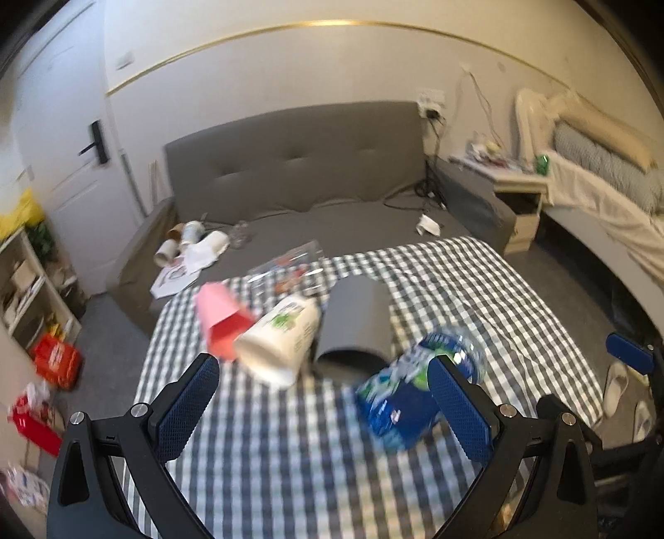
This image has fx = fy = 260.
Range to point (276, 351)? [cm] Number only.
21.9

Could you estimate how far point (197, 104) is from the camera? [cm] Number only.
82.9

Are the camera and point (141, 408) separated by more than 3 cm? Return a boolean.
True

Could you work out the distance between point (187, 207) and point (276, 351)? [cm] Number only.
104.5

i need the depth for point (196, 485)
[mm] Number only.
165

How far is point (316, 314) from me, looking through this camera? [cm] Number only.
28.3

